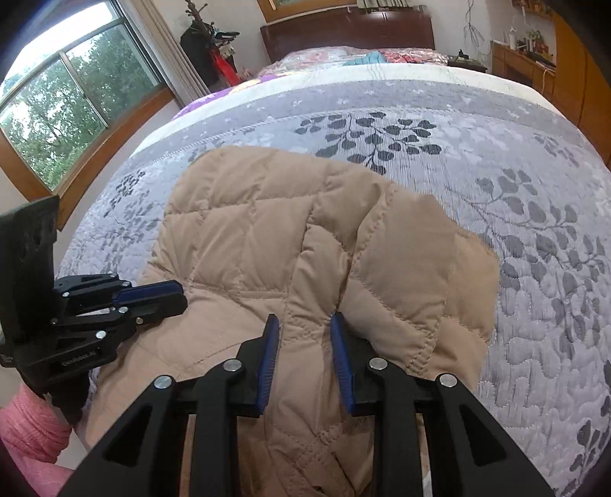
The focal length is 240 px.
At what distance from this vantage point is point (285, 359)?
118 mm

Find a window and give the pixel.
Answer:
(64, 99)

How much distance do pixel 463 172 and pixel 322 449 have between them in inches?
10.16

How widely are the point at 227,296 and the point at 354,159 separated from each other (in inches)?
7.60

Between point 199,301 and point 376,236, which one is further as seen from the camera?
point 199,301

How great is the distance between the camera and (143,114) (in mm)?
1260

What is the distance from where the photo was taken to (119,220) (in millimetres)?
377

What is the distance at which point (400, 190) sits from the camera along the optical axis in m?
0.11

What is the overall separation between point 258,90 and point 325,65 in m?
1.47

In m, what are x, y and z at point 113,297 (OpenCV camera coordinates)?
(-0.155, 0.030, 0.140)

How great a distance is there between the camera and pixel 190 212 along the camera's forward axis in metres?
0.18

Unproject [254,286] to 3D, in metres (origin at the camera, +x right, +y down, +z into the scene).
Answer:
(-0.031, 0.016, 0.143)

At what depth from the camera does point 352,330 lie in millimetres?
107

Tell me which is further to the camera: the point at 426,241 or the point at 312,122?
the point at 312,122

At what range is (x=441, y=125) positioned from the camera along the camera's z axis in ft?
0.77

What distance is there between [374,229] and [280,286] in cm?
6.2

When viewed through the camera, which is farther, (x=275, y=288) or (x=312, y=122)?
(x=312, y=122)

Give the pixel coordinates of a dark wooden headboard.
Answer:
(347,34)

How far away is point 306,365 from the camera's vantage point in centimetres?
11.3
